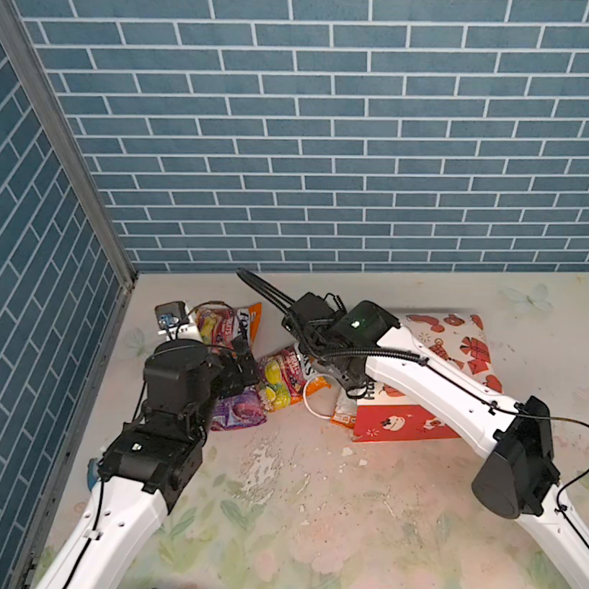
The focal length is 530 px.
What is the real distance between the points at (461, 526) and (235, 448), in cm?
41.7
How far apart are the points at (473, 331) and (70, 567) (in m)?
0.720
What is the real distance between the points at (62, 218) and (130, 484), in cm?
72.5
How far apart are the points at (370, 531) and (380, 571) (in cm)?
6.4
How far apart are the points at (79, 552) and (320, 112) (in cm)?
79.8
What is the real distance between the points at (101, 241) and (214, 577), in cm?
76.6
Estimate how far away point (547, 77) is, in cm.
92.8
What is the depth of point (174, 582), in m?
0.823
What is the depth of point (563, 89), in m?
0.945
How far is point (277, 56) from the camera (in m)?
0.901
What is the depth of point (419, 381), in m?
0.614
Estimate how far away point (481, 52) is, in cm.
89.5
